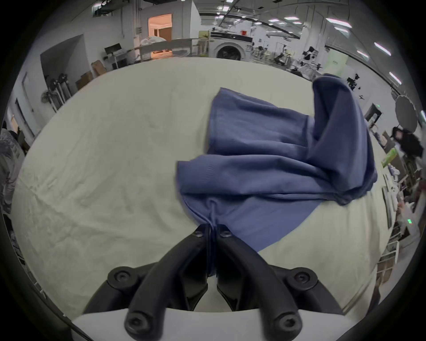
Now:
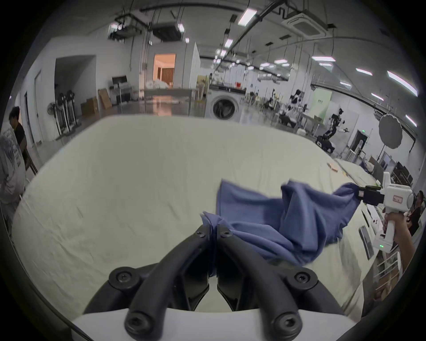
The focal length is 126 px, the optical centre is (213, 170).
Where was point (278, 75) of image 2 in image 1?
[289, 32]
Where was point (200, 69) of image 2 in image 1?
[201, 26]
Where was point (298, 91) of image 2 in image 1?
[311, 48]
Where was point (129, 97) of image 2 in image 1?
[126, 62]
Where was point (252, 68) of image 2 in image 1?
[260, 23]
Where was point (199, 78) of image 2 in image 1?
[201, 33]
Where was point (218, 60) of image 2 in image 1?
[221, 16]
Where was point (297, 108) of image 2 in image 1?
[311, 65]
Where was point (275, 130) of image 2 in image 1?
[286, 72]
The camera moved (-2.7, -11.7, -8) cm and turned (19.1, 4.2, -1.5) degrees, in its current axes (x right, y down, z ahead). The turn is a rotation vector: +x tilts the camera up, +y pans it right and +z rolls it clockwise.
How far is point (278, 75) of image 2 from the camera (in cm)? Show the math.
Match in image 1: (289, 32)
Lens distortion: too large to triangulate
Depth by eye ~ 570.1 cm
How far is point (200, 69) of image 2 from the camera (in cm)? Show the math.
Match in image 1: (201, 26)
Lens distortion: too large to triangulate
Depth by eye ~ 576.0 cm
